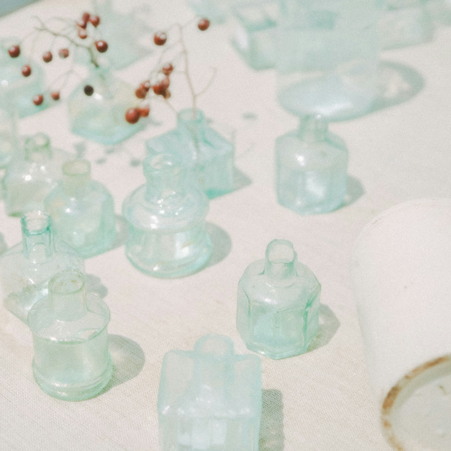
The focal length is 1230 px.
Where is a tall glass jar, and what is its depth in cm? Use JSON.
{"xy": [330, 25], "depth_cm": 78.1}
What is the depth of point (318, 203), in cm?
70.7
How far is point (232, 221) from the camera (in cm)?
70.9
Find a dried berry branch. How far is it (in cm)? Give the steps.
Location: (168, 70)
Edges: (134, 123), (194, 19)
Size in the image = √((194 − 134)² + (123 − 19)²) = 120 px
Physical size ≈ 7.2 cm
Distance = focal length × physical size ÷ size in the image = 1230 × 7.2 ÷ 120 = 73.8 cm
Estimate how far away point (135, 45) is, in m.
0.881
